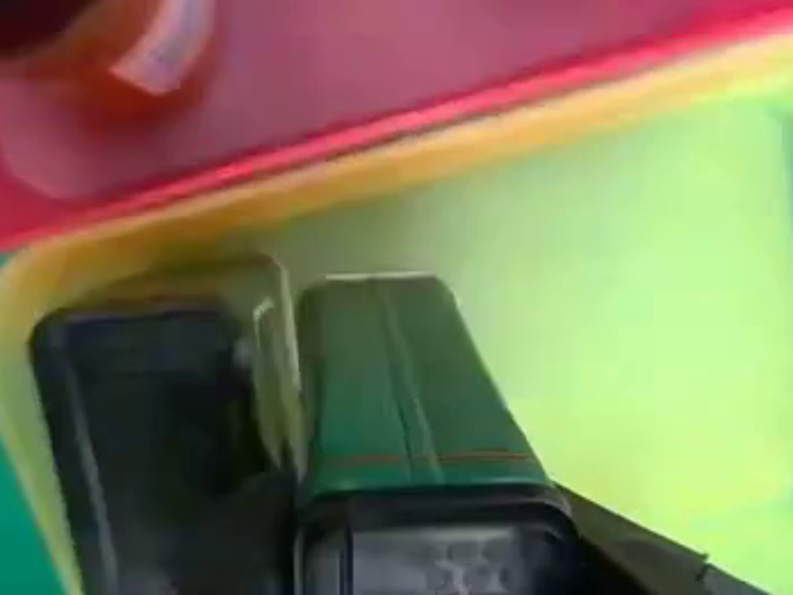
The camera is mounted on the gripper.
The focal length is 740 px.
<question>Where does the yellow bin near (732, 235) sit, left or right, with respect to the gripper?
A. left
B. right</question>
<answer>B</answer>
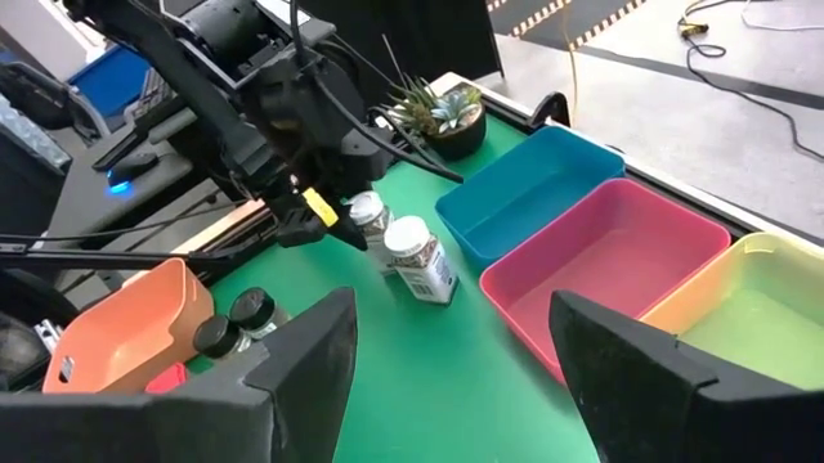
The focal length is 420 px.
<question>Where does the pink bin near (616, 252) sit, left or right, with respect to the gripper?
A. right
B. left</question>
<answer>A</answer>
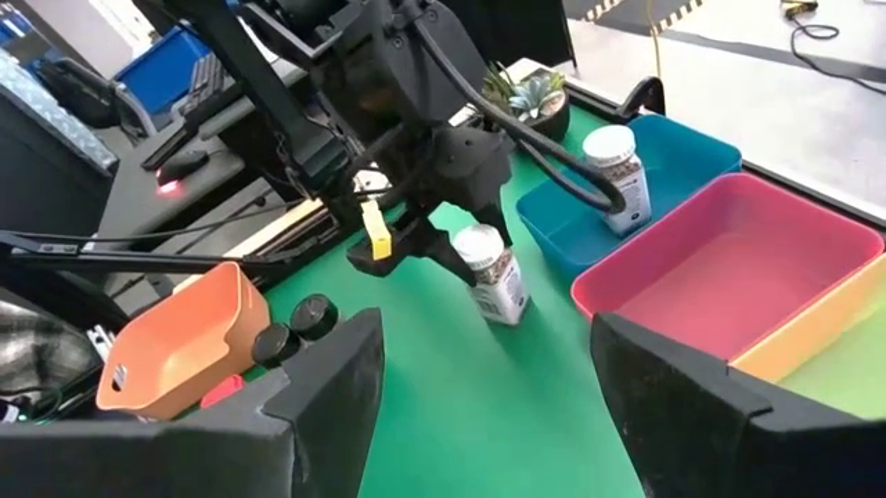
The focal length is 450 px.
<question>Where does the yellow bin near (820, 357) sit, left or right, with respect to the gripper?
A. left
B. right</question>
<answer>B</answer>
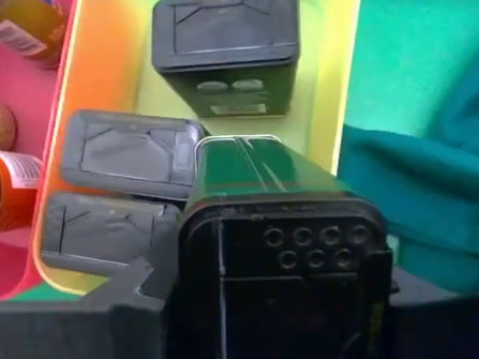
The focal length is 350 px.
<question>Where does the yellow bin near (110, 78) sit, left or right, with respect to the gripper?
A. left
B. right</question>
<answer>A</answer>
